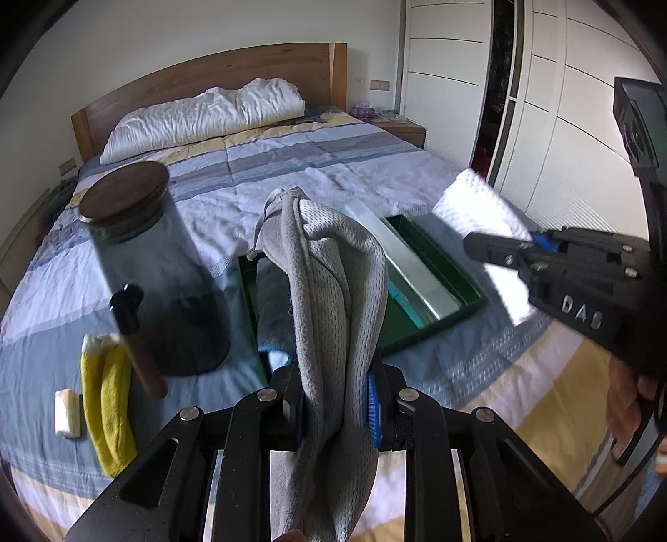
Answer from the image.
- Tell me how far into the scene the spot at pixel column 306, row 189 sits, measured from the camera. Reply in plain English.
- The depth of the spot at pixel column 306, row 189 is 58.0 cm.
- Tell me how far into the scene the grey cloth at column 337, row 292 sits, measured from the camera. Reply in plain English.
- The depth of the grey cloth at column 337, row 292 is 10.7 cm.
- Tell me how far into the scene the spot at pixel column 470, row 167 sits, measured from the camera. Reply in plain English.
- The depth of the spot at pixel column 470, row 167 is 133.3 cm.
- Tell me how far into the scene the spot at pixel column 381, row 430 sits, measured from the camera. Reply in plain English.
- The depth of the spot at pixel column 381, row 430 is 6.9 cm.
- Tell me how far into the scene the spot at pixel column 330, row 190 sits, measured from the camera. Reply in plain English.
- The depth of the spot at pixel column 330, row 190 is 57.3 cm.
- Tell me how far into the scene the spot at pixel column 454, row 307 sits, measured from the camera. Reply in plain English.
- The depth of the spot at pixel column 454, row 307 is 33.6 cm.
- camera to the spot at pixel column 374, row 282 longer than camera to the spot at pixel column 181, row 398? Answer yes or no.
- No.
